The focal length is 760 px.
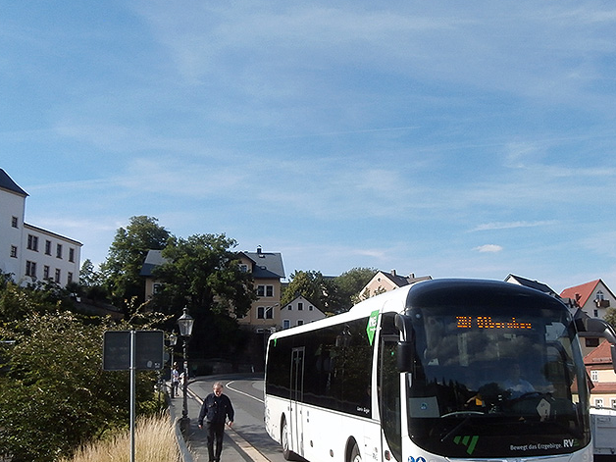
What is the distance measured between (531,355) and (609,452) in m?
2.74

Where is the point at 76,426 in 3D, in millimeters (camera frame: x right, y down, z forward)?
(-5001, 4218, 16426)

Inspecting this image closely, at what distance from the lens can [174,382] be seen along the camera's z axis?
137 ft

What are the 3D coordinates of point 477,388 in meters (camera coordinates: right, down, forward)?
(2.02, 1.88, 8.99)

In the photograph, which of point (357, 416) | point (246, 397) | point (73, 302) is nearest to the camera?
point (357, 416)

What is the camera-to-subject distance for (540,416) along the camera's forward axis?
9.04 meters

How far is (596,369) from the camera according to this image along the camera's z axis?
211 feet

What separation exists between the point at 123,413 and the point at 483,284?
1004 centimetres

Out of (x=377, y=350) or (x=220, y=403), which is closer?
(x=377, y=350)

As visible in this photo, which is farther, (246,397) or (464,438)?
(246,397)

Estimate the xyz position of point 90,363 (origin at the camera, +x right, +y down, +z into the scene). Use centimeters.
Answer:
(-485, 296, 1704)

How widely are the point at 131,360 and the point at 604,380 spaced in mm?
62590

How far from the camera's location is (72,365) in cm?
1692

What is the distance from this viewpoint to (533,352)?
30.6ft

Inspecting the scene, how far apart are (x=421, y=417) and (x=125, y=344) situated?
532 cm

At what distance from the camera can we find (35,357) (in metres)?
16.9

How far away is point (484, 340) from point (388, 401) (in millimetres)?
1396

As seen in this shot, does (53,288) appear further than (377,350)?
Yes

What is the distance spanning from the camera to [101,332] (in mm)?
18399

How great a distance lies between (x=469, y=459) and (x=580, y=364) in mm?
2063

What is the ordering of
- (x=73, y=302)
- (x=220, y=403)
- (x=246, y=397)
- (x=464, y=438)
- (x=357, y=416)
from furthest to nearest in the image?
(x=73, y=302)
(x=246, y=397)
(x=220, y=403)
(x=357, y=416)
(x=464, y=438)

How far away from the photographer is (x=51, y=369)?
1666 centimetres

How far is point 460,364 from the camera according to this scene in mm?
9065
